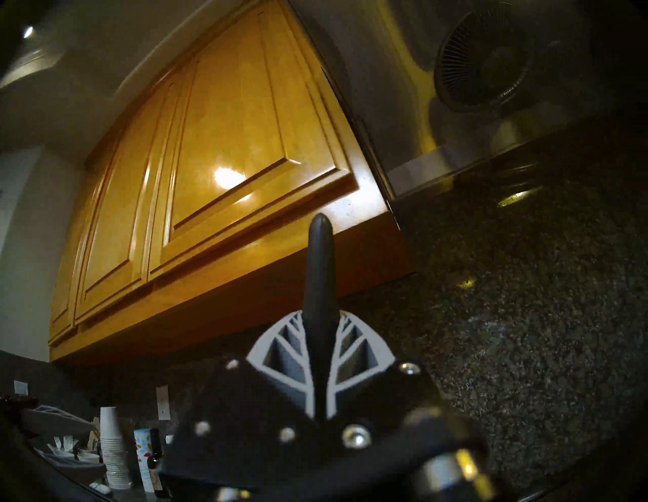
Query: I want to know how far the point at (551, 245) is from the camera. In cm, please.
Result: roughly 40 cm
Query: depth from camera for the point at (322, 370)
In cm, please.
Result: roughly 10 cm
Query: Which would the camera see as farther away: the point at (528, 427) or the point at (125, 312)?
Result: the point at (125, 312)
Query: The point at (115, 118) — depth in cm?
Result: roughly 102 cm
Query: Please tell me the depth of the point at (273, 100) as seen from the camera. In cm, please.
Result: roughly 42 cm
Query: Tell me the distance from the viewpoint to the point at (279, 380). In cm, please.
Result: roughly 7 cm
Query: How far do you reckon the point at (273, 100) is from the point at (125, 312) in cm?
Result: roughly 52 cm
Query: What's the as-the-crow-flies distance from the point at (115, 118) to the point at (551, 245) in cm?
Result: roughly 170 cm
